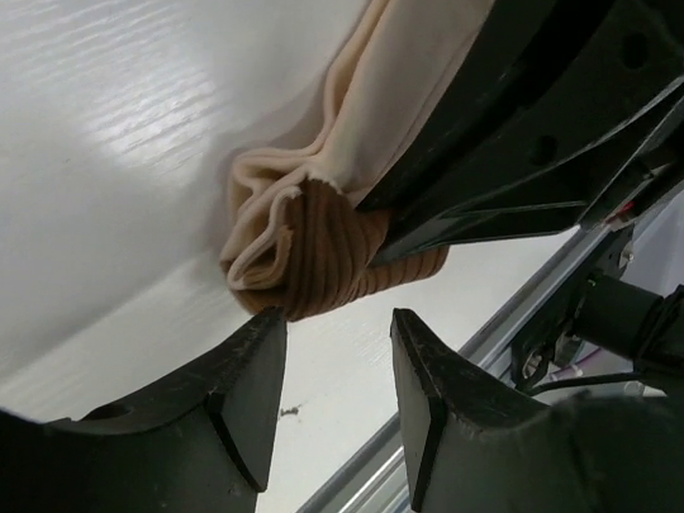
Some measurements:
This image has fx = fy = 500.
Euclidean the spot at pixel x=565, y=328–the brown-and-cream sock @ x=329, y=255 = 34.3 cm.
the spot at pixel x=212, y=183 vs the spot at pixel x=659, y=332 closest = The spot at pixel x=212, y=183.
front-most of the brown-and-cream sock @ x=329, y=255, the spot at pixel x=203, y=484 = The spot at pixel x=203, y=484.
